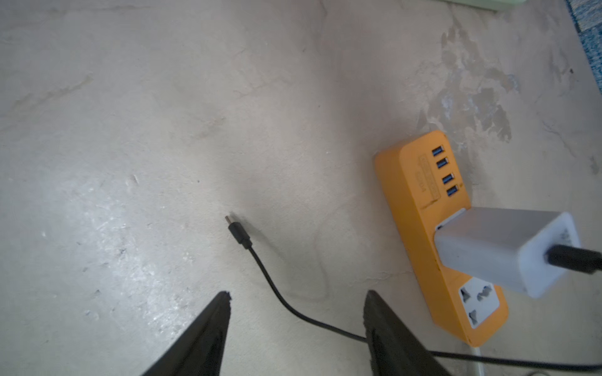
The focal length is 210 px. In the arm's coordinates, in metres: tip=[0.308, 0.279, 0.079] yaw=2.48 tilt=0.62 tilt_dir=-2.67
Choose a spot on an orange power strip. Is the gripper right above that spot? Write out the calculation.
Orange power strip: pixel (417, 167)
Where the gripper would land: (273, 267)
Offset right in the picture ≈ 0.101 m
Offset up in the picture ≈ 0.070 m
Picture right, in the arm's axes = (cos(yaw), sin(yaw)) = (cos(2.48), sin(2.48)) = (-0.789, 0.614)
Picture up, in the arm's axes = (-sin(yaw), cos(yaw)) = (-0.614, -0.789)
Move = offset right × picture right + offset up × picture up = 0.101 × (-0.789, 0.614) + 0.070 × (-0.614, -0.789) = (-0.123, 0.007) m
New position = tip + move = (0.308, 0.279) + (-0.123, 0.007) = (0.185, 0.286) m
Length of the move = √((-0.123)² + 0.007²) = 0.123 m
Lined up (within 0.02 m)? 0.123 ≥ 0.02, so no
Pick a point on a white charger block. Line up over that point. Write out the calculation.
White charger block: pixel (494, 244)
Where the gripper would land: (273, 267)
Offset right in the picture ≈ 0.117 m
Offset up in the picture ≈ 0.022 m
Picture right, in the arm's axes = (cos(yaw), sin(yaw)) = (cos(2.48), sin(2.48)) = (-0.789, 0.614)
Picture up, in the arm's axes = (-sin(yaw), cos(yaw)) = (-0.614, -0.789)
Move = offset right × picture right + offset up × picture up = 0.117 × (-0.789, 0.614) + 0.022 × (-0.614, -0.789) = (-0.106, 0.054) m
New position = tip + move = (0.308, 0.279) + (-0.106, 0.054) = (0.202, 0.333) m
Length of the move = √((-0.106)² + 0.054²) = 0.119 m
Lined up before the move (within 0.02 m)? 0.119 ≥ 0.02, so no
